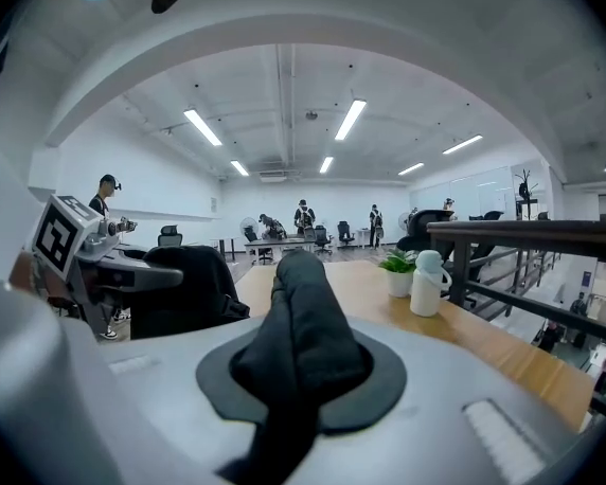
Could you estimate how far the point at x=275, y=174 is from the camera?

532.7 cm.

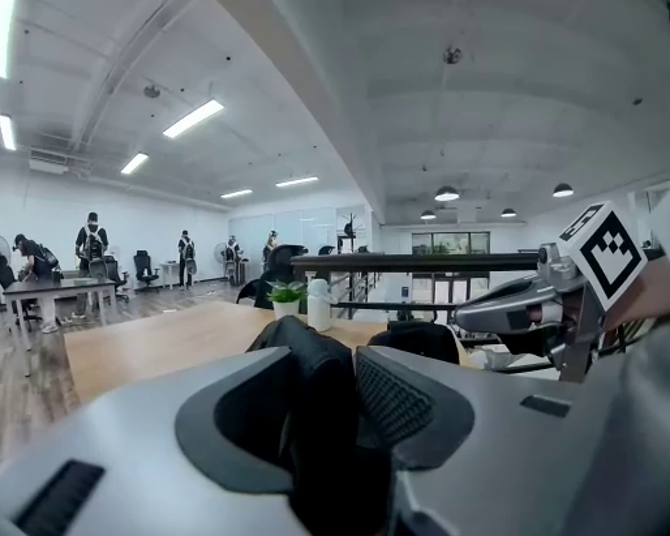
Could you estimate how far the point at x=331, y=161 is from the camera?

485.1 cm.

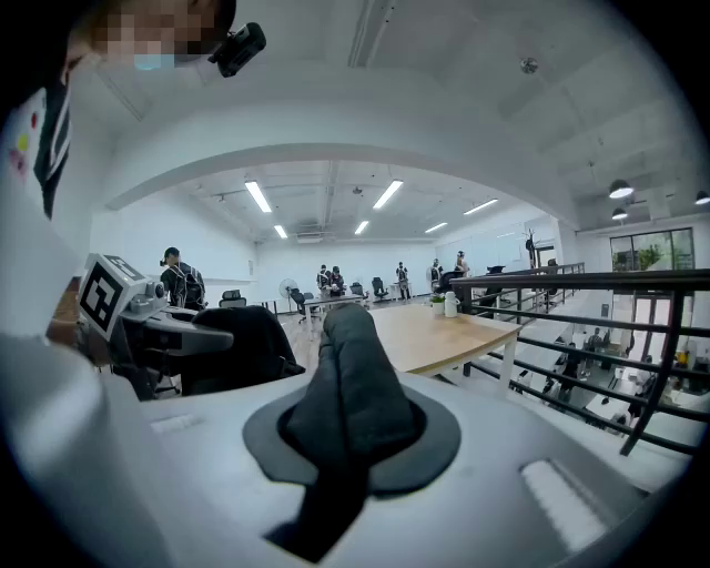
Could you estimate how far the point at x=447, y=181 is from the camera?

384.9 cm.

